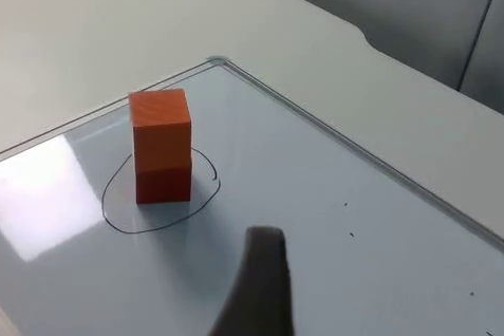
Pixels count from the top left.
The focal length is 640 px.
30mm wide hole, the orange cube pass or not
No.
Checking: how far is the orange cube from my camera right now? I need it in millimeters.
Around 544mm.
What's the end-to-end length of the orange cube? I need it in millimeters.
Around 105mm.
